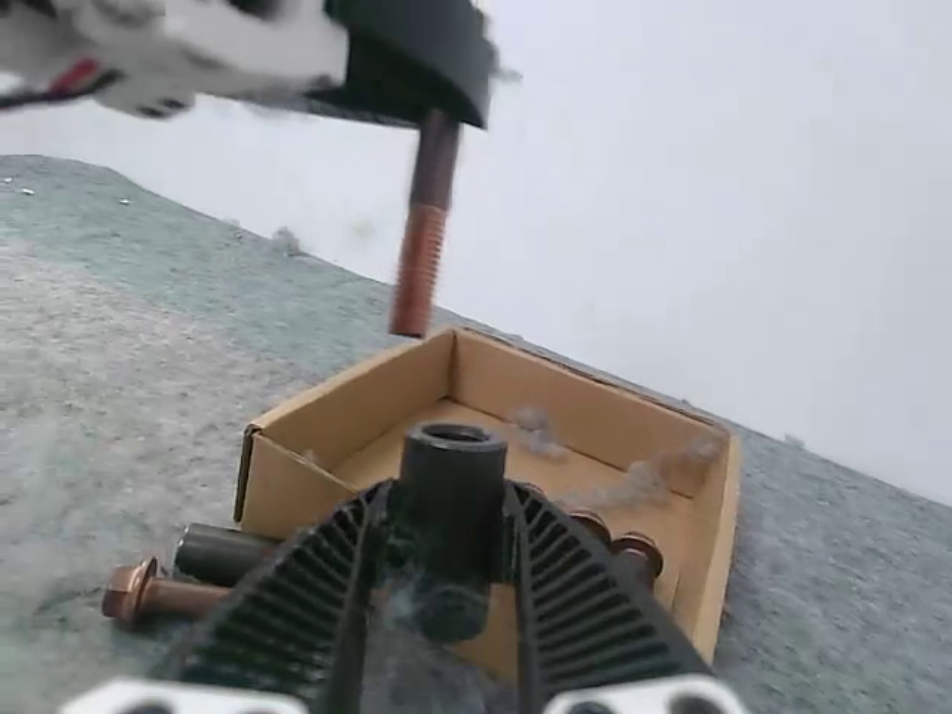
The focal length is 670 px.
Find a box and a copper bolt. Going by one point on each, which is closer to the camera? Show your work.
Box: at (325, 445), depth ≈ 27.6 cm
Copper bolt: at (432, 192), depth ≈ 15.3 cm
Compare the depths: 15.3 < 27.6
Answer: copper bolt
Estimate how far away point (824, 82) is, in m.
0.356
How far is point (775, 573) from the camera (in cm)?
29.5
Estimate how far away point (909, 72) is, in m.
0.340
